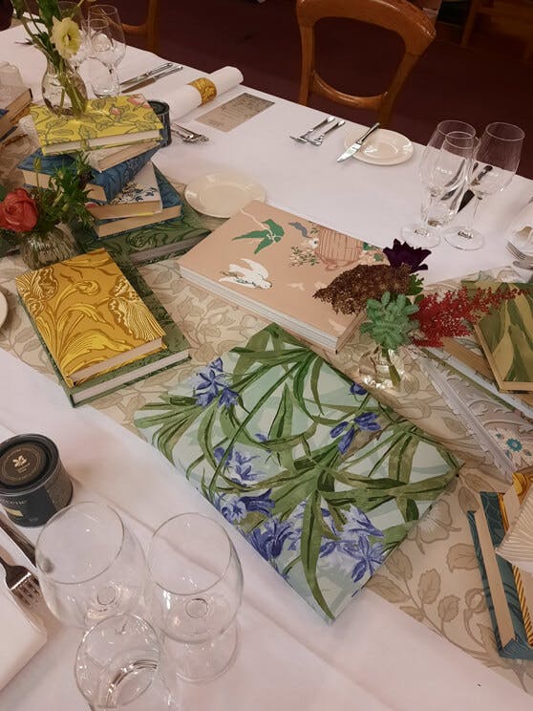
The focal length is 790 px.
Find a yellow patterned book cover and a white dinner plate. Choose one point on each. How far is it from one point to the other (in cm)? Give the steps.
Yellow patterned book cover: pixel (88, 316), depth ≈ 113.2 cm
White dinner plate: pixel (223, 193), depth ≈ 144.8 cm
Difference across the image ≈ 29.7 cm
Depth difference = 144.8 - 113.2 = 31.6 cm
Total distance = sqrt(difference across the image^2 + depth difference^2) = sqrt(29.7^2 + 31.6^2) = 43.4 cm
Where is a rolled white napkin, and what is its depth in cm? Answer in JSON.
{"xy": [202, 91], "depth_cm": 166.7}
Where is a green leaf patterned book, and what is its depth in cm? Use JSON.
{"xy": [301, 462], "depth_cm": 101.3}
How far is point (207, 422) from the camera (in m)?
1.05
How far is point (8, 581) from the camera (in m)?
0.92
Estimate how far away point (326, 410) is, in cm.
106.4
